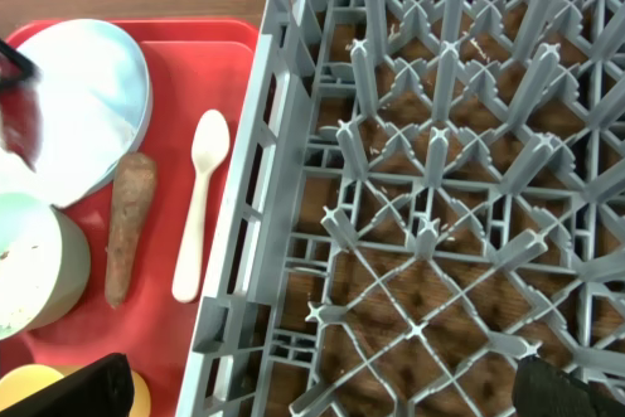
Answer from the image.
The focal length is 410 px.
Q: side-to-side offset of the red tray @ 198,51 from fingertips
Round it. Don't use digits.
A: twelve centimetres left
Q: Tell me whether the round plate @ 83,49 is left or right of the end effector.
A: left
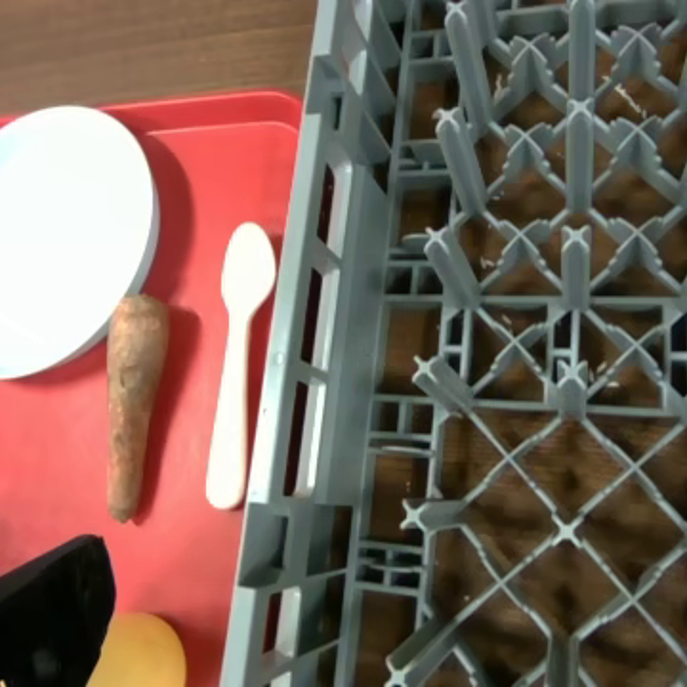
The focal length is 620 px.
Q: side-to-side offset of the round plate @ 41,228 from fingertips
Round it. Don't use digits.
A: twenty-five centimetres left
